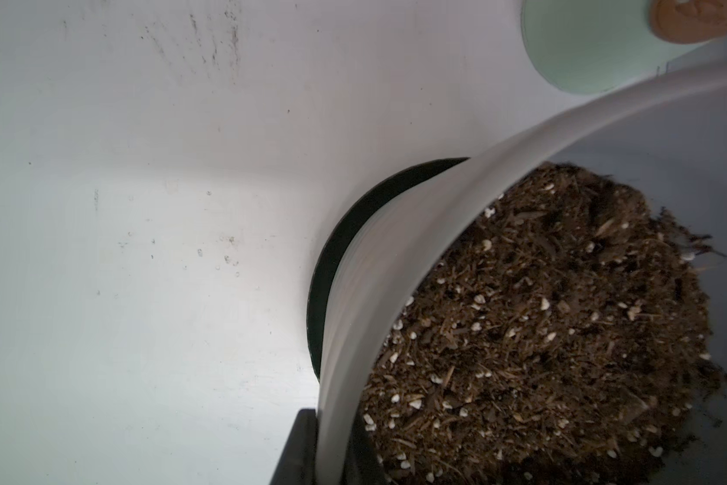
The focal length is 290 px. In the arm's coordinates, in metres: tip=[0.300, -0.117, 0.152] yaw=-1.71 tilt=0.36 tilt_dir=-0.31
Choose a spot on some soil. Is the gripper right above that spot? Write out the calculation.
Soil: at (544, 371)
Where the gripper would land: (331, 421)
Gap right in the picture ~ 0.102 m
Gap up in the picture ~ -0.004 m
Picture right, in the arm's axes = (cos(yaw), sin(yaw)) = (cos(-1.71), sin(-1.71)) = (-0.139, -0.990)
Picture up, in the arm's axes = (-sin(yaw), cos(yaw)) = (0.990, -0.139)
Move = gap right * picture right + gap up * picture up = 0.102 * (-0.139, -0.990) + (-0.004) * (0.990, -0.139) = (-0.018, -0.100) m
New position = tip + move = (0.300, -0.117) + (-0.018, -0.100) = (0.282, -0.217) m
Distance to move = sqrt((-0.018)**2 + (-0.100)**2) = 0.102 m
Lined up (within 0.02 m)? 0.102 >= 0.02, so no
